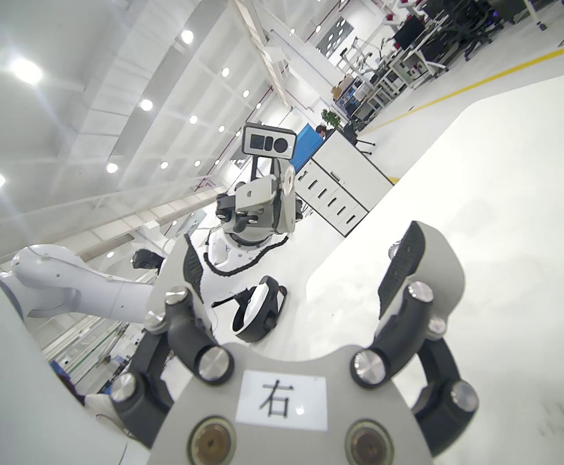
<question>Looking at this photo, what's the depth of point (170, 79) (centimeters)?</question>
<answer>431.4</answer>
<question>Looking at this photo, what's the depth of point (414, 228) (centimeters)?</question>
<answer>10.6</answer>
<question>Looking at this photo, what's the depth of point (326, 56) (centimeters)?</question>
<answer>608.5</answer>
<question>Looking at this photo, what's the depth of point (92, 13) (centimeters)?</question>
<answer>243.3</answer>
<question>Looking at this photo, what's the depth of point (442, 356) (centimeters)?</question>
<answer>7.7</answer>
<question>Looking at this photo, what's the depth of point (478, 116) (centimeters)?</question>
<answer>41.8</answer>
